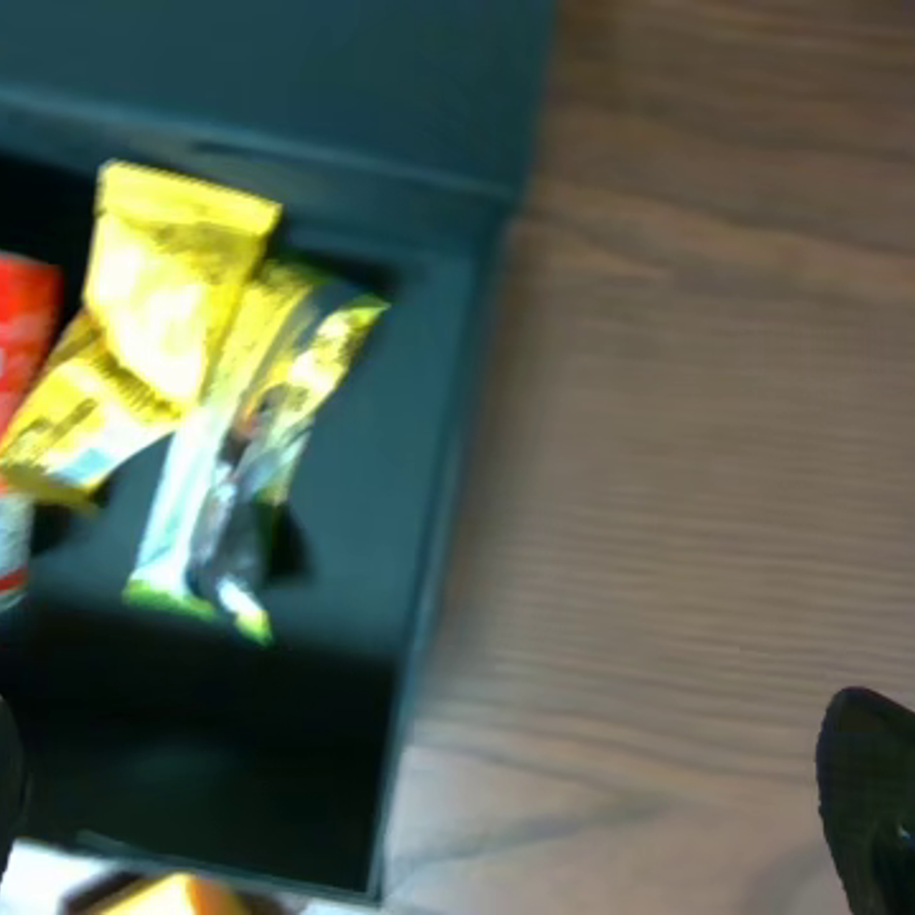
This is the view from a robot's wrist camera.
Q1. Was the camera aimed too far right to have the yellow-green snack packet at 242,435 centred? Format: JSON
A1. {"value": "yes"}

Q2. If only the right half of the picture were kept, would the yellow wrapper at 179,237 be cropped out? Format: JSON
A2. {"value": "yes"}

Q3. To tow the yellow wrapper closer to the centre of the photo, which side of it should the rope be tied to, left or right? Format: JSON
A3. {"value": "right"}

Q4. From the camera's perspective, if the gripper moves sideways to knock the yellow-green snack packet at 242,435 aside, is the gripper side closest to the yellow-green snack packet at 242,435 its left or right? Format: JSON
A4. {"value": "left"}

